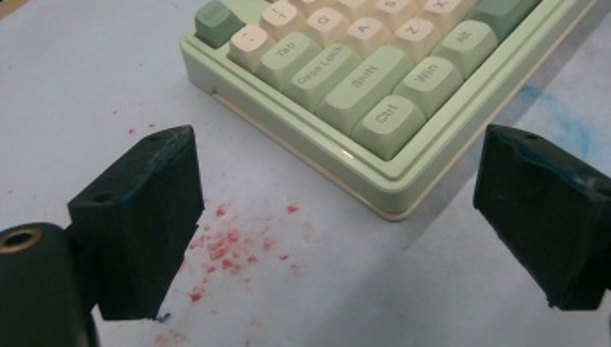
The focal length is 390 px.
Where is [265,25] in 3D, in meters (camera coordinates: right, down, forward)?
(-0.018, -0.067, 0.176)

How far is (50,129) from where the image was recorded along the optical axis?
232 millimetres

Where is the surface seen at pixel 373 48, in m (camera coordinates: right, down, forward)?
(0.028, -0.052, 0.159)

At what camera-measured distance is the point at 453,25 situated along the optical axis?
157 mm

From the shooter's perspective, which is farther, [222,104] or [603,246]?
[222,104]

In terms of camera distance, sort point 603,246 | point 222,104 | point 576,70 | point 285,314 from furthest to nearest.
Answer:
1. point 222,104
2. point 576,70
3. point 285,314
4. point 603,246

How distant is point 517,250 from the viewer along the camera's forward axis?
3.49 inches

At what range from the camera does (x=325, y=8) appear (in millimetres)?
174

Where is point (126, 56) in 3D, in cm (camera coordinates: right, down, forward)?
(-11.6, -7.6, 25.4)

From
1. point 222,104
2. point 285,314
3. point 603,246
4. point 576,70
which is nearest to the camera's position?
point 603,246

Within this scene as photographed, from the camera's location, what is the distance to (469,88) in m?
0.142

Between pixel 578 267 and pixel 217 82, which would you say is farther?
pixel 217 82

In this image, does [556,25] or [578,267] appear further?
[556,25]

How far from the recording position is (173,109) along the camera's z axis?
0.701ft

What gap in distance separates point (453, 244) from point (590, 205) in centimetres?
6.9

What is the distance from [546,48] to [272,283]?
0.485 feet

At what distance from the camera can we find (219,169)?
0.181 metres

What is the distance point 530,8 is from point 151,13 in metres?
0.240

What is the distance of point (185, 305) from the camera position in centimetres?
14.8

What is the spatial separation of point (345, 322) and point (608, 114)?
12.8cm

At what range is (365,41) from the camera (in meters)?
0.158

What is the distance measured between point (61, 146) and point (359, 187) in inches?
6.95

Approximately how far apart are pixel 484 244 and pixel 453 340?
3.4cm
